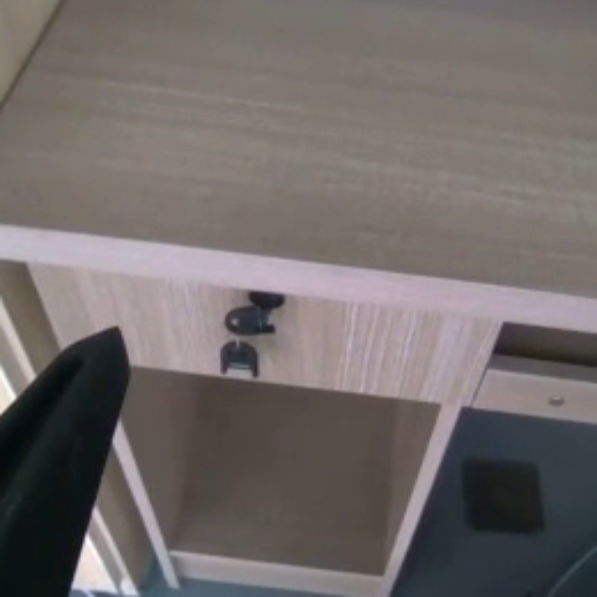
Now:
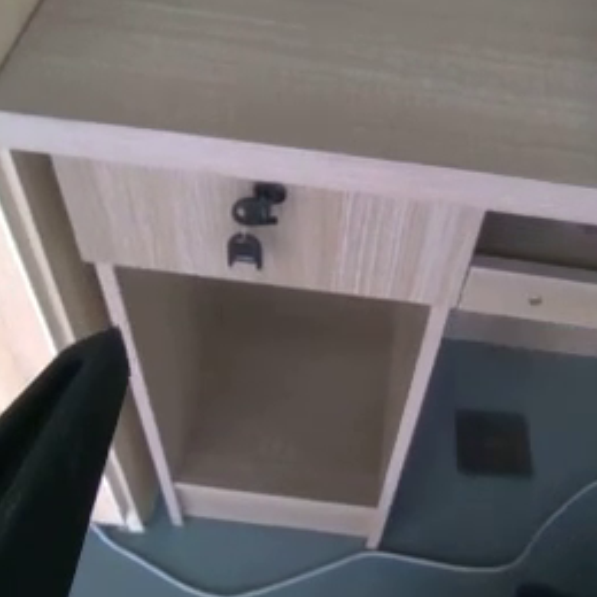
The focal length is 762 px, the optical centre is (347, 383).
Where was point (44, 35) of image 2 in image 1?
[17, 126]
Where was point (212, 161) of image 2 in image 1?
[203, 271]
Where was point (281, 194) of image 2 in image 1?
[279, 300]
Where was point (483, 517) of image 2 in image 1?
[493, 577]
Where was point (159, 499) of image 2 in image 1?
[154, 563]
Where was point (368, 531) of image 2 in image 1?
[373, 594]
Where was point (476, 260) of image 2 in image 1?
[492, 362]
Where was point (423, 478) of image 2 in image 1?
[430, 535]
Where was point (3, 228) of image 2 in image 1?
out of view
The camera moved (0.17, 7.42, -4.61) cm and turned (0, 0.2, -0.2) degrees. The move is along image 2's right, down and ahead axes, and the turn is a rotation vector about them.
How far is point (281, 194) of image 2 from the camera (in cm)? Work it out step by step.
In image 1: (279, 300)
Lens distortion: small
With the camera's turn undone = (279, 300) rotated by (0, -0.2, 0.2) degrees = (277, 300)
Parallax in y = 300 - 194 = 106 px
Pixels from centre = 300 - 383 = -83 px
Depth = (focal length × move down - pixels from centre × move ahead) / parallax = (762 × 7.42 - (-83) × (-4.61)) / 106 = (5654.04 - 382.63) / 106 = 5271.41 / 106 = 49.7 cm
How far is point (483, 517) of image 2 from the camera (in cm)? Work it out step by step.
In image 1: (493, 577)
Lens distortion: small
With the camera's turn undone = (493, 577) rotated by (0, -0.2, 0.2) degrees = (490, 577)
Parallax in y = 577 - 517 = 60 px
Pixels from centre = 577 - 383 = 194 px
Depth = (focal length × move down - pixels from centre × move ahead) / parallax = (762 × 7.42 - 194 × (-4.61)) / 60 = (5654.04 - (-894.34)) / 60 = 6548.38 / 60 = 109.1 cm
